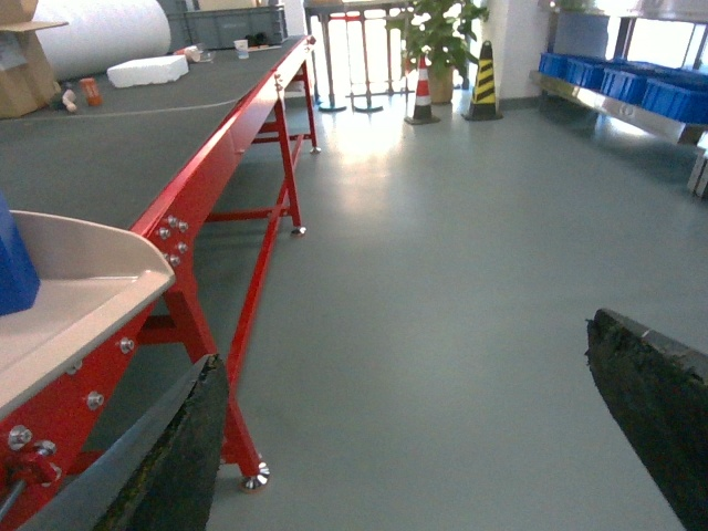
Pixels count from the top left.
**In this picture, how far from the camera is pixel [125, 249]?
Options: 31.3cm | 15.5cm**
31.3cm

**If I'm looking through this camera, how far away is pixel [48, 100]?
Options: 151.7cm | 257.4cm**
151.7cm

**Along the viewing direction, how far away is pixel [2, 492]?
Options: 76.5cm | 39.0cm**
39.0cm

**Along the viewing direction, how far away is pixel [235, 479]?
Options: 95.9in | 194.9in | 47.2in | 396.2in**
47.2in

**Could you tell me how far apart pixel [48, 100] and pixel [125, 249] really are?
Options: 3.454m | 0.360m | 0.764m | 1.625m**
1.625m

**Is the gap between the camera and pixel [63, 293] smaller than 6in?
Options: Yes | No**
No

